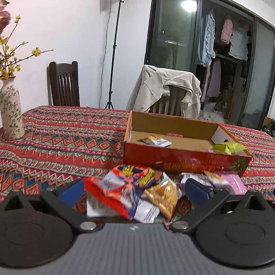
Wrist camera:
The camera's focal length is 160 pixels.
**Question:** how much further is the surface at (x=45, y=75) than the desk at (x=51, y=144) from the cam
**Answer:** about 31.0 cm

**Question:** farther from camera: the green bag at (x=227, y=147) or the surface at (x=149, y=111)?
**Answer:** the surface at (x=149, y=111)

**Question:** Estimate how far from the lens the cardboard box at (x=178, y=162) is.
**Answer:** about 33.4 cm

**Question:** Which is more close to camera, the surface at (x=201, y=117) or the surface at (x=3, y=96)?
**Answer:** the surface at (x=3, y=96)

